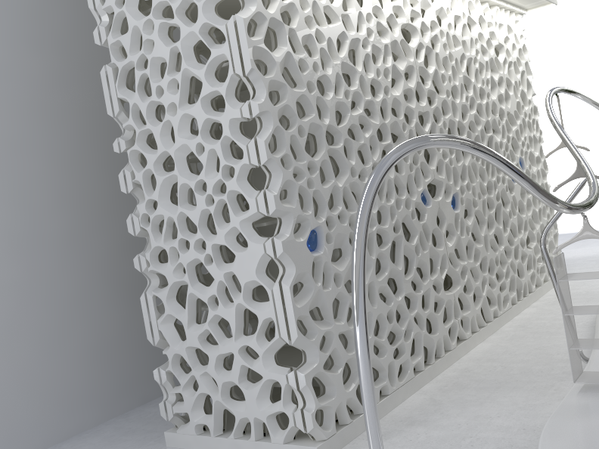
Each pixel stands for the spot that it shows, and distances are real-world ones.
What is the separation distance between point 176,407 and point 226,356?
0.58 m

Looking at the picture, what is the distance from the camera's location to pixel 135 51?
4.22 m

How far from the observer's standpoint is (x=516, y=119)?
7087mm

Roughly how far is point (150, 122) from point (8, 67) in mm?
1543

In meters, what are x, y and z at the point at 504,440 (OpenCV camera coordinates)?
(1.11, 1.16, 3.61)

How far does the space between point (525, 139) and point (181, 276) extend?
4528 mm

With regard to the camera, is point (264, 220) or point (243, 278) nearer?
point (243, 278)

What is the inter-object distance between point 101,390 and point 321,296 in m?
2.34

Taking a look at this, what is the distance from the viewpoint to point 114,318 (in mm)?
5507

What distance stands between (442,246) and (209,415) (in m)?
2.21

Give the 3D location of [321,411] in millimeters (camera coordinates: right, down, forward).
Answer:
(133, 1100, 3982)

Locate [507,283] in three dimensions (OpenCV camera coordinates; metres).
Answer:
(1.97, 0.55, 6.27)

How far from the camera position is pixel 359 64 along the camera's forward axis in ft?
15.1

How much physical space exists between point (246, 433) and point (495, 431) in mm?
1495

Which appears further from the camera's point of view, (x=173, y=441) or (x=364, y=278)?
(x=173, y=441)

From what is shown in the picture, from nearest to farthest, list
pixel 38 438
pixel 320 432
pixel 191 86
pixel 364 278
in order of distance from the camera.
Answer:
pixel 364 278 → pixel 320 432 → pixel 191 86 → pixel 38 438

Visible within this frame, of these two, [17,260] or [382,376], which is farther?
[17,260]

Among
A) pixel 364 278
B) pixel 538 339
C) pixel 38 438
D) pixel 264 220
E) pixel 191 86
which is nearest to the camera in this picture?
pixel 364 278

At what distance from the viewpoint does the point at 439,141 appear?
2.79 meters

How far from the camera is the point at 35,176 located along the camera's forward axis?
5087mm

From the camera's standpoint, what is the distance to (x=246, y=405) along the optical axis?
13.3ft

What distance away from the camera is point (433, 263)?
5.20 meters

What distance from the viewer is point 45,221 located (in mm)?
5118
